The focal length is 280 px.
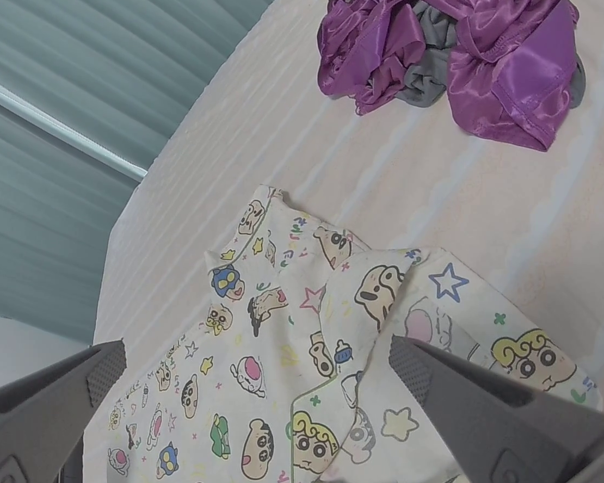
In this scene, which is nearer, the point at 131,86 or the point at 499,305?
the point at 499,305

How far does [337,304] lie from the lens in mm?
224

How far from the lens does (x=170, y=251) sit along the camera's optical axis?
54.9cm

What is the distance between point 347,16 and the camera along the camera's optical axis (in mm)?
299

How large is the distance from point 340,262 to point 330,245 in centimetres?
2.5

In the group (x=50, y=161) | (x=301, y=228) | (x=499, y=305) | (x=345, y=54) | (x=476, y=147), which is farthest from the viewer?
(x=50, y=161)

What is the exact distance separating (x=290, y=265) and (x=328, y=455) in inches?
6.25

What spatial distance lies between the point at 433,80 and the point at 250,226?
0.912 feet

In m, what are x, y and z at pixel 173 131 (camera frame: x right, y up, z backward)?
(-0.708, 0.613, -1.385)

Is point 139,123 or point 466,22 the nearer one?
point 466,22

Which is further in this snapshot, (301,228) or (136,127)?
(136,127)

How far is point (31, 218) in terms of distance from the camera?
4.004ft

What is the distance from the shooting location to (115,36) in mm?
967

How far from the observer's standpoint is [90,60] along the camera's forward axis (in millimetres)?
965

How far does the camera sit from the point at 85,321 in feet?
5.83

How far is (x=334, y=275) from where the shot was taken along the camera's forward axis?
0.24 metres

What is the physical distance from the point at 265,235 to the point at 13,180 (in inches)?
69.25

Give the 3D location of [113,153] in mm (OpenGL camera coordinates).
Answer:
(-1022, 471, -1268)

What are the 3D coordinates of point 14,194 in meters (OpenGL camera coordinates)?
(-1.662, 0.226, -1.095)

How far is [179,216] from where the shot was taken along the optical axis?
593mm

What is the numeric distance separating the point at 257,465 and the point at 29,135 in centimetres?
178.9

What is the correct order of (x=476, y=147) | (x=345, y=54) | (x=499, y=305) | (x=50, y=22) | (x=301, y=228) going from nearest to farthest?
1. (x=499, y=305)
2. (x=476, y=147)
3. (x=301, y=228)
4. (x=345, y=54)
5. (x=50, y=22)

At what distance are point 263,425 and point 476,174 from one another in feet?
0.90
